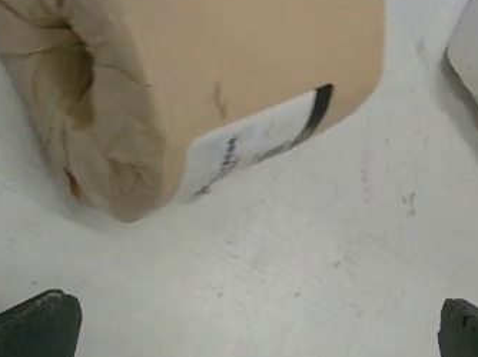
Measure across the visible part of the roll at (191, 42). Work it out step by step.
True size ≈ 14.1 cm
Edges: (9, 72), (384, 12)
Size in pixels = sqrt((384 - 9)^2 + (72 - 12)^2) = 380 px
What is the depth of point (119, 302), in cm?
27.8
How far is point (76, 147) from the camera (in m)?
0.219
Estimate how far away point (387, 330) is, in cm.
39.8
